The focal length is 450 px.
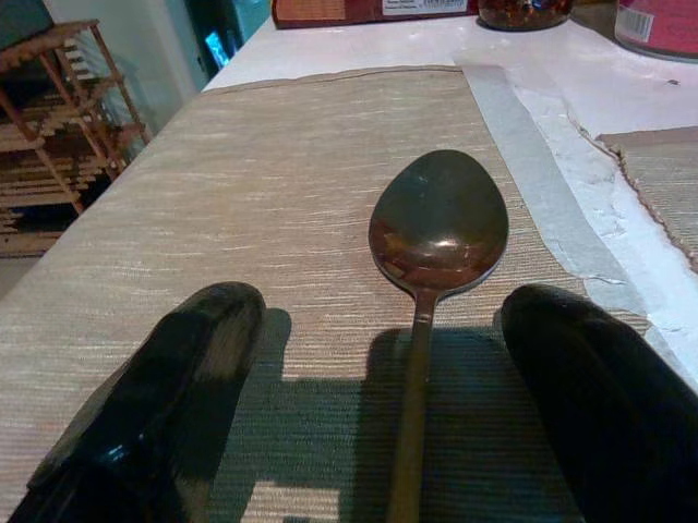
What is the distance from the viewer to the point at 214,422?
7.7 cm

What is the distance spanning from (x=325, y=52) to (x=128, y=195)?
18.3 cm

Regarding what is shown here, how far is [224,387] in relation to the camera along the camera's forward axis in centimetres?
8.2

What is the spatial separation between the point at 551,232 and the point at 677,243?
3.4cm

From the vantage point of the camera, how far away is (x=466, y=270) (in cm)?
12.2

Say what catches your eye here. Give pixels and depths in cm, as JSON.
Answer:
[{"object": "dark metal spoon", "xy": [433, 262], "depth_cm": 12.3}]

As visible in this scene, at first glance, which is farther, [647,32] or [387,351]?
[647,32]

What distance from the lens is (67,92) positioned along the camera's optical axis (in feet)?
3.837

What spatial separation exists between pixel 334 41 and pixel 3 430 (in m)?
0.301

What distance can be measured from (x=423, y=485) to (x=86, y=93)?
4.841 ft

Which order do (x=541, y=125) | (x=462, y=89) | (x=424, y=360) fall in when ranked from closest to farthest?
(x=424, y=360) → (x=541, y=125) → (x=462, y=89)

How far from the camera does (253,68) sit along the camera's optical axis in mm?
297

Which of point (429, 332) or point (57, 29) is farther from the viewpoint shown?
point (57, 29)

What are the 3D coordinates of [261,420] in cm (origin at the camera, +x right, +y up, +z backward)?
(-2.0, -3.7, -10.0)

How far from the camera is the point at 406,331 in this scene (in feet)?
0.370

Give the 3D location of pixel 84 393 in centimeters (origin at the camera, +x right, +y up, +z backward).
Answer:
(-6.7, -3.4, -11.1)

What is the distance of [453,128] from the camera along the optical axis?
193 mm

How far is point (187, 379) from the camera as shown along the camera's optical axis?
0.066 meters
